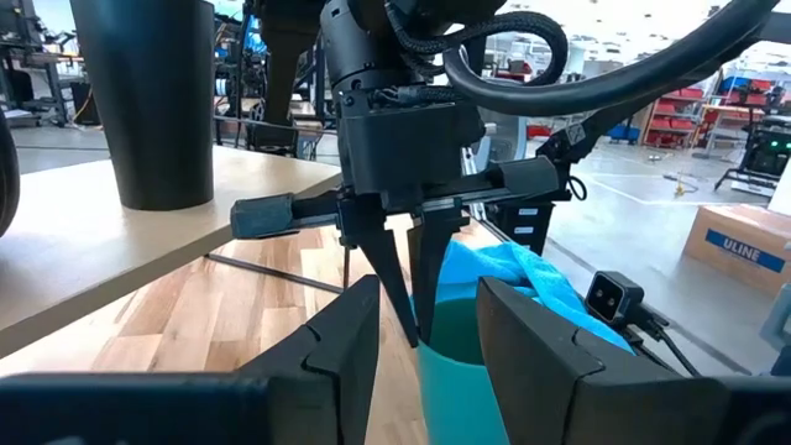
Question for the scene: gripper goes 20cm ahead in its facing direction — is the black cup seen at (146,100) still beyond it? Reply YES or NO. NO
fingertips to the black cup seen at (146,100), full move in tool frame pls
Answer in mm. left: 157mm, then up: 45mm, then forward: 144mm
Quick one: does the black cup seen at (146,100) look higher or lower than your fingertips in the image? higher
